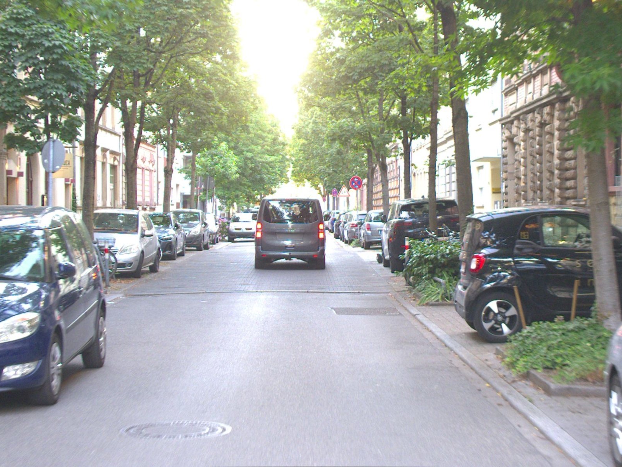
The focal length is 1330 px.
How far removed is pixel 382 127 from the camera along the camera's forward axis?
4601 cm

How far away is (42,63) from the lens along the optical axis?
77.5 feet

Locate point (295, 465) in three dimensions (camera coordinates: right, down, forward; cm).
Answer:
(-9, 142, 819)

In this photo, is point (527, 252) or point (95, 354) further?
point (527, 252)

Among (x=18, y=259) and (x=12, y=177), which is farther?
(x=12, y=177)

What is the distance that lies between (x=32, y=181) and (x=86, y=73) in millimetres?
16414

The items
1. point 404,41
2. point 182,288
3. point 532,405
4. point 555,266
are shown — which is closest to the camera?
point 532,405

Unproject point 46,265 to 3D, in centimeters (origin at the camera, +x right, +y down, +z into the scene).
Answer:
(-219, 26, 1102)

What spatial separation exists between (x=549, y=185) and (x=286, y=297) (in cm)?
1343

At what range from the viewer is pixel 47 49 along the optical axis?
931 inches

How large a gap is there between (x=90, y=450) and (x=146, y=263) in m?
22.4

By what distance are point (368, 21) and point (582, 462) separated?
24496 mm

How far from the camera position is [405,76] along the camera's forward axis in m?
32.2

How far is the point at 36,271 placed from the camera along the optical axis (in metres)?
11.3

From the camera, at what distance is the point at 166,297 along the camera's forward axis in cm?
2531

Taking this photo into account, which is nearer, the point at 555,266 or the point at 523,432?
the point at 523,432

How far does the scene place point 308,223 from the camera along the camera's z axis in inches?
1339

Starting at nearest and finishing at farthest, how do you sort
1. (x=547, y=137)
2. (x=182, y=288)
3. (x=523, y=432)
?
1. (x=523, y=432)
2. (x=182, y=288)
3. (x=547, y=137)

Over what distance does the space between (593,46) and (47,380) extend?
530 centimetres

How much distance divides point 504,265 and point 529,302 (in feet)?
5.48

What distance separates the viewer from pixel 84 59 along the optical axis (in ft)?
79.3

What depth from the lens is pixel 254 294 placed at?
25.7 metres

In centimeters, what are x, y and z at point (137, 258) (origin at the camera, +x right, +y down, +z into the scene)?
(-405, 58, 3110)
